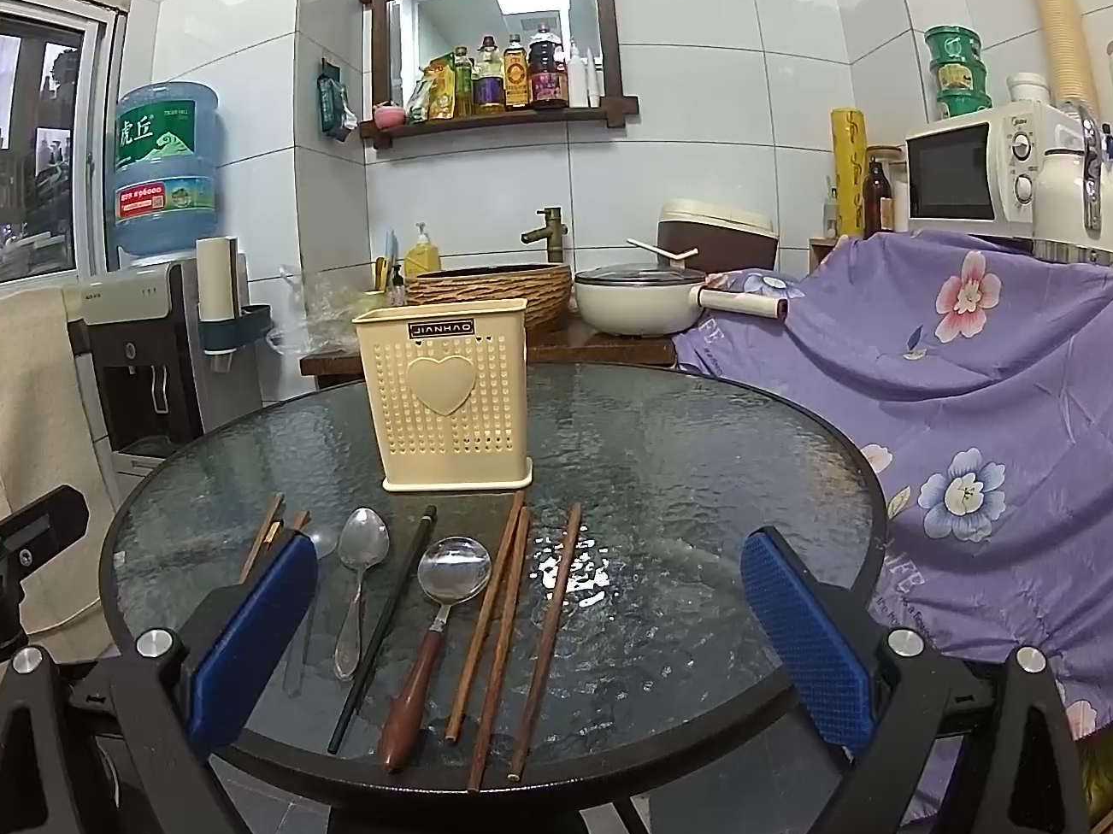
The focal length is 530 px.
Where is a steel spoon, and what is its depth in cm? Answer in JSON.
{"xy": [360, 554], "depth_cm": 34.5}
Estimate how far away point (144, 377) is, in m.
0.942
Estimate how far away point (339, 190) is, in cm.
127.6
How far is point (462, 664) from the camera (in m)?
0.251
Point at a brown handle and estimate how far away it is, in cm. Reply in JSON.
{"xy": [410, 710], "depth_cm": 21.3}
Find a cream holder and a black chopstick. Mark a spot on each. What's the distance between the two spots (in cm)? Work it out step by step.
Cream holder: at (452, 399), depth ≈ 43.4 cm
Black chopstick: at (378, 636), depth ≈ 27.1 cm
Difference across the image ≈ 13.4 cm
Depth difference = 43.4 − 27.1 = 16.3 cm
Total distance = √(difference across the image² + depth difference²) = √(13.4² + 16.3²) = 21.1 cm
